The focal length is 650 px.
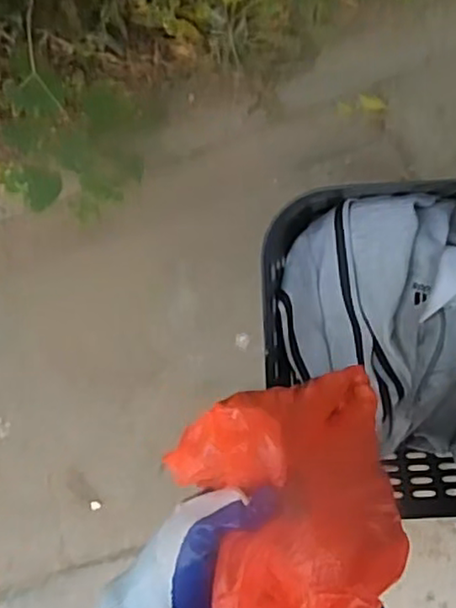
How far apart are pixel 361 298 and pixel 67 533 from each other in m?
1.041

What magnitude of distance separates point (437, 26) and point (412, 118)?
174 mm

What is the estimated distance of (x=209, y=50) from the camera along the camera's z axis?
1231mm

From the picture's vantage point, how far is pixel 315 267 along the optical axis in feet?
2.335

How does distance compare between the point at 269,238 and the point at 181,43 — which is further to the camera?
the point at 181,43

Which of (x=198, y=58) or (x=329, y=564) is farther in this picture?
(x=198, y=58)

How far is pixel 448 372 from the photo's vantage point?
2.416 feet

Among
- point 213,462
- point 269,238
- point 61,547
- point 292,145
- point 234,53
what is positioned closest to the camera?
point 213,462

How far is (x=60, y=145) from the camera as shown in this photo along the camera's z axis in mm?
1181

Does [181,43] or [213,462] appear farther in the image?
[181,43]

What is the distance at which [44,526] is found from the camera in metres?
1.464

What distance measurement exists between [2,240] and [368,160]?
775mm

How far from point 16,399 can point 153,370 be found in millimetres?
313

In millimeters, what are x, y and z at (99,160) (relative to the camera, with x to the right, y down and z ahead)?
(-231, -260, 1223)

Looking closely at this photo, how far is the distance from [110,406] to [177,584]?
41.14 inches

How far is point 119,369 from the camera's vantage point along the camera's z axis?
1412 millimetres

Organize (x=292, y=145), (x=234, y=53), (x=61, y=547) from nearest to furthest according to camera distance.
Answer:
(x=234, y=53), (x=292, y=145), (x=61, y=547)

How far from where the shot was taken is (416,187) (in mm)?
686

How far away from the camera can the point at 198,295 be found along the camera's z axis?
1.397m

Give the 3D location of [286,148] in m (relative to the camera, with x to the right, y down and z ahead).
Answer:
(0.119, -0.313, 1.327)

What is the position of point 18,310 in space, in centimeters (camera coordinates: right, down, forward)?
(-43.9, 1.6, 142.1)

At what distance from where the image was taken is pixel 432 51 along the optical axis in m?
1.265

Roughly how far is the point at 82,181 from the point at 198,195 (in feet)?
0.796
